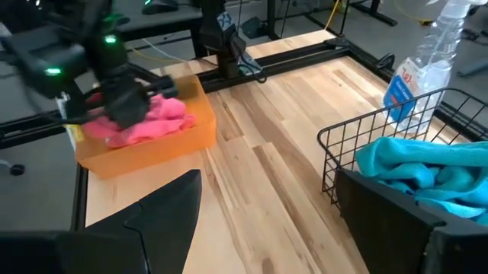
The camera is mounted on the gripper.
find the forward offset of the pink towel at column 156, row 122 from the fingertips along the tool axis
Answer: Looks like 35.2 cm.
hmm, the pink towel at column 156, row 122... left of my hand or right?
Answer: Looks like left.
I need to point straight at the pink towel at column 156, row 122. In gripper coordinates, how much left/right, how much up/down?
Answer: It's 18.6 cm left and 8.1 cm down in the gripper's frame.
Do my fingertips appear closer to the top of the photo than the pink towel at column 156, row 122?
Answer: No.
